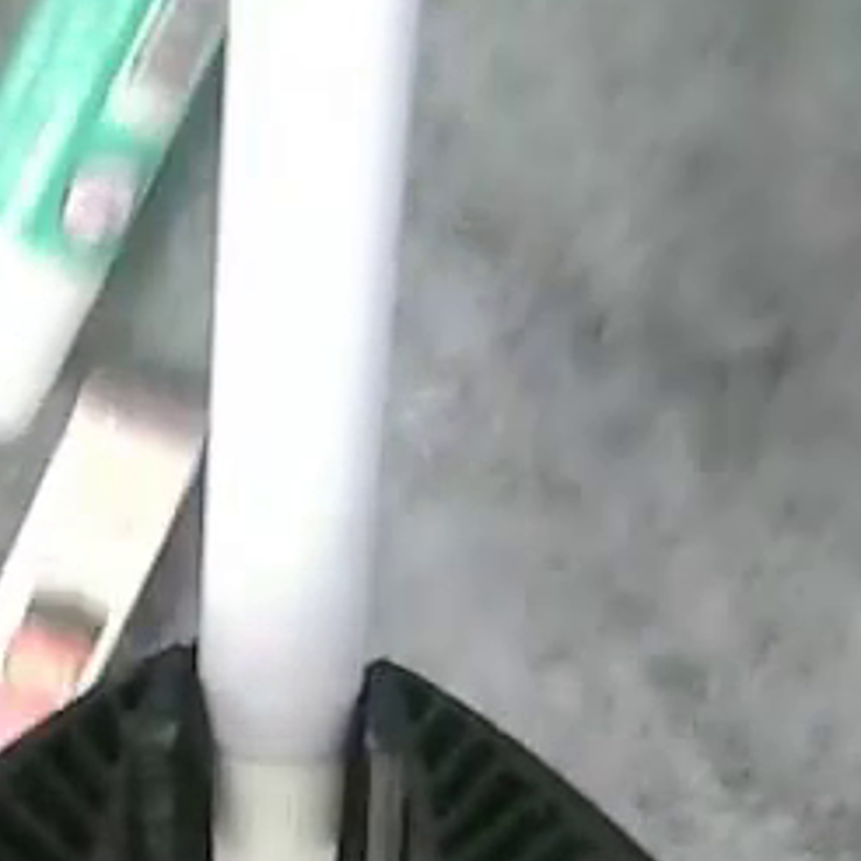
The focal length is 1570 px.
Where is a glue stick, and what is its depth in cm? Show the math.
Position in the image: (120, 40)
Opposite edges: (33, 12), (195, 87)
Size in the image = √((195 − 33)² + (87 − 12)²) = 179 px
Real size ≈ 1.9 cm
Depth = focal length × real size / size in the image = 1570 × 1.9 / 179 = 16.7 cm
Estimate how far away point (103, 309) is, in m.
0.19
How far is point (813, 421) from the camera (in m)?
0.20
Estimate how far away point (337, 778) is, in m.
0.13
